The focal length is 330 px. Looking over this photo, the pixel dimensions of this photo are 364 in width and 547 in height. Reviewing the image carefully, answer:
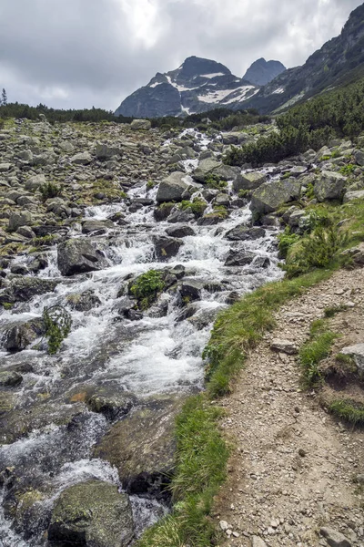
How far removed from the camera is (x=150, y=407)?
7984 mm

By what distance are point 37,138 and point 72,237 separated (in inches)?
985

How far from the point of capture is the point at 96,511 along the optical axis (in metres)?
5.45

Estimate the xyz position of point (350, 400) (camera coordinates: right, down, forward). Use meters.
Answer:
(2.76, 2.08, 5.45)

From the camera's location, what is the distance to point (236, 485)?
4.80 m

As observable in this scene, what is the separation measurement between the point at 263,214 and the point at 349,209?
6.16 m

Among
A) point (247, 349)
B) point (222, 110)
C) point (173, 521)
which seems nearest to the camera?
point (173, 521)

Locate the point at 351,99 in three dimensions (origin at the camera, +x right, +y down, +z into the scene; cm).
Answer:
(1844, -1884, 3622)

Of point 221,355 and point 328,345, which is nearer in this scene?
point 328,345

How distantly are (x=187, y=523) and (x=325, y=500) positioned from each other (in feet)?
6.09

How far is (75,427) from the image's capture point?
7.71 m

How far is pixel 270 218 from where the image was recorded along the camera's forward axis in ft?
61.6

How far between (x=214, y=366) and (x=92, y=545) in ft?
13.7

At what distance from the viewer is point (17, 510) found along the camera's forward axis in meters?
5.90

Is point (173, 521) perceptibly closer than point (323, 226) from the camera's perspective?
Yes

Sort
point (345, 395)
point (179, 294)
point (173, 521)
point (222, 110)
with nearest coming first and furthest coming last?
1. point (173, 521)
2. point (345, 395)
3. point (179, 294)
4. point (222, 110)

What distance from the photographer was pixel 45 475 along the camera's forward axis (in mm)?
6566

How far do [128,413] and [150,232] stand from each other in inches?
566

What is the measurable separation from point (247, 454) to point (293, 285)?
5203 millimetres

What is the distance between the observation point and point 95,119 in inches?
2124

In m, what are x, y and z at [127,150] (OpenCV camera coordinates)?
(-6.23, -14.09, 38.38)

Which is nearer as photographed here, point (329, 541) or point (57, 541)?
point (329, 541)

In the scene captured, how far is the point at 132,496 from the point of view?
5.99 m
